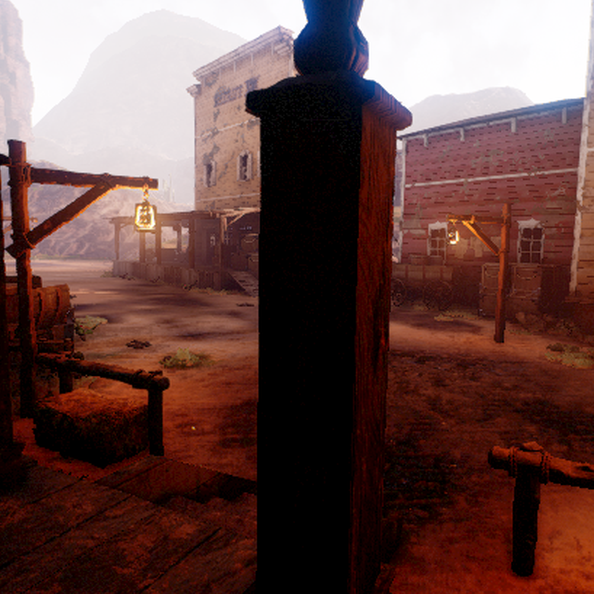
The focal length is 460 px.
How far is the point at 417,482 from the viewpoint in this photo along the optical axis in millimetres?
4367

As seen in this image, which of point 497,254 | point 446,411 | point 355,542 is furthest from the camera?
point 497,254

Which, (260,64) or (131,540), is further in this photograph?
(260,64)

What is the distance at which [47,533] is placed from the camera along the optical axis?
6.83ft

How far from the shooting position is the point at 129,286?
24086mm

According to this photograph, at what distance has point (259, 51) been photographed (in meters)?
24.8

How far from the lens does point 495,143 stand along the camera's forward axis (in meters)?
16.7

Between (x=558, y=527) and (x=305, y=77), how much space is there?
13.3ft

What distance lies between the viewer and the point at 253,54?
25.3 metres

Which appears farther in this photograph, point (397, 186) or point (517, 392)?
point (397, 186)

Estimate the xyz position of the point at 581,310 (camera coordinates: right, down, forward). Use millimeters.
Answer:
(7954, 358, 12191)

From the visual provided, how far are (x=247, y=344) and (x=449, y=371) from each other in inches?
178

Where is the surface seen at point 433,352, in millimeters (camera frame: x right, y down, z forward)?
(3037, 1209, 9976)

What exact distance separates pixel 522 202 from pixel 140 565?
17304 mm

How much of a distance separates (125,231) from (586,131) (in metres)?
57.7

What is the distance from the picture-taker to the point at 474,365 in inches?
350

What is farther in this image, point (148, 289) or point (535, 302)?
point (148, 289)

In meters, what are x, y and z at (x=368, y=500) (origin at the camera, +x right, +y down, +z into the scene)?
(0.21, 0.59, 1.35)

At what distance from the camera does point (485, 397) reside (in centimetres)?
693

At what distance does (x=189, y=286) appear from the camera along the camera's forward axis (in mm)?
22375

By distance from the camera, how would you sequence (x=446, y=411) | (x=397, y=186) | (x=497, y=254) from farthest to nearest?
1. (x=397, y=186)
2. (x=497, y=254)
3. (x=446, y=411)

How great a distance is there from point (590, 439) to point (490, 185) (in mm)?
13672

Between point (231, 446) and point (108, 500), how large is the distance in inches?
120
